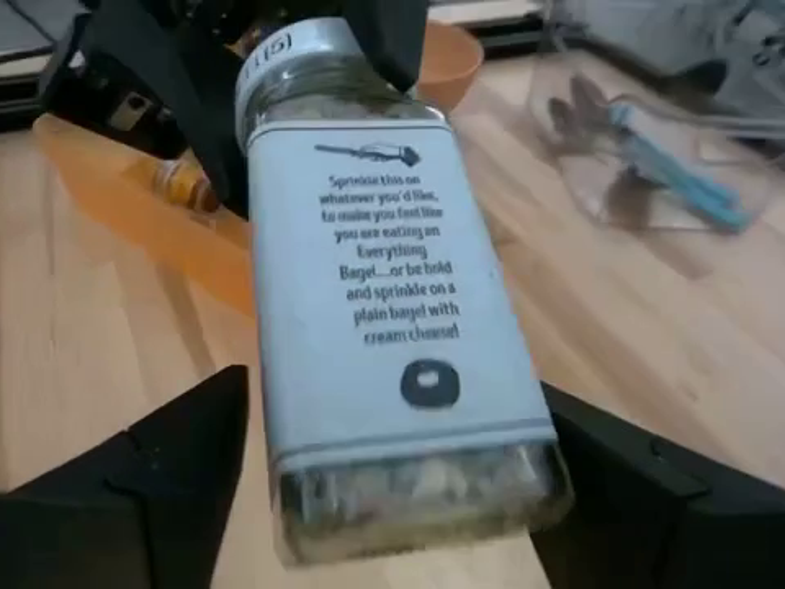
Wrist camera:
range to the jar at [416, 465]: 7.0 cm.
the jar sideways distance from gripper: Right: 0.2 cm.
